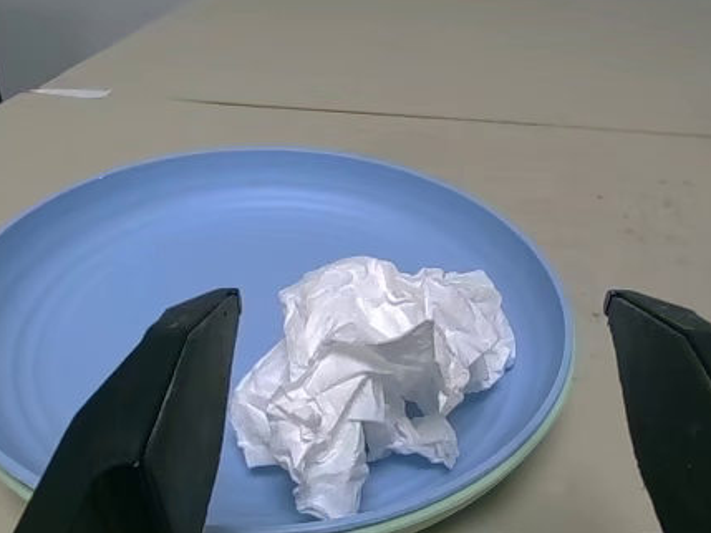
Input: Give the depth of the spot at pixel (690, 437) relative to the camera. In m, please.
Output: About 0.090 meters
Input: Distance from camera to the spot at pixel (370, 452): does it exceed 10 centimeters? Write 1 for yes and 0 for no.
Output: 1
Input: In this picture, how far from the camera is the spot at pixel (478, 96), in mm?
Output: About 482 millimeters
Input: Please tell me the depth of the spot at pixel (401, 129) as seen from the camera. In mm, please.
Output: About 418 millimeters
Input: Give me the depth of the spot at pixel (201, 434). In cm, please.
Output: About 10.0 centimeters
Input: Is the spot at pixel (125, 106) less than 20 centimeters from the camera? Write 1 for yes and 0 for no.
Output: 0
